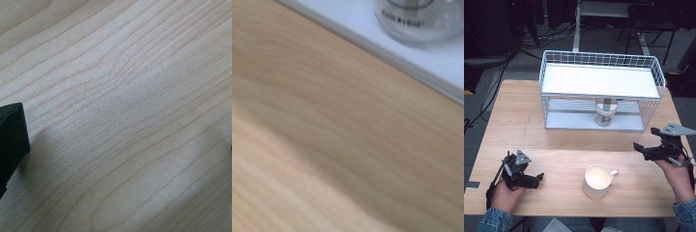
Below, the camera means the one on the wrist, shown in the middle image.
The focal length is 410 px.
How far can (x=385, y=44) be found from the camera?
0.902ft

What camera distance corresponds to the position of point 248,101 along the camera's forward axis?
278mm

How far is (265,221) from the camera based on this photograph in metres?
0.225

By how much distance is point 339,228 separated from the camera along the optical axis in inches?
8.58

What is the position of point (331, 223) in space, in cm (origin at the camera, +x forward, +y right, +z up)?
(22.0, -0.8, -5.5)

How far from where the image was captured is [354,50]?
0.978ft

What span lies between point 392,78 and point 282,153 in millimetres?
87

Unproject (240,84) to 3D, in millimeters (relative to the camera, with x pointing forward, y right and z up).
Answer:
(288, -73, 22)

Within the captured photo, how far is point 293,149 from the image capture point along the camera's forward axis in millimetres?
251

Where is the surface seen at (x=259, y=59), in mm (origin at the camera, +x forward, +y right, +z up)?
(301, -63, 41)

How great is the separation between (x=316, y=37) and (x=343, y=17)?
2.7cm

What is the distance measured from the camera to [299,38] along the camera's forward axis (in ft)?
1.022

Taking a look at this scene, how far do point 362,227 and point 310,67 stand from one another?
0.122m

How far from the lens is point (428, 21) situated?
24.6cm

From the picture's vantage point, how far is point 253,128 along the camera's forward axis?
0.263m

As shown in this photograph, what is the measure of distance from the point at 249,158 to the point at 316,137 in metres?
0.040
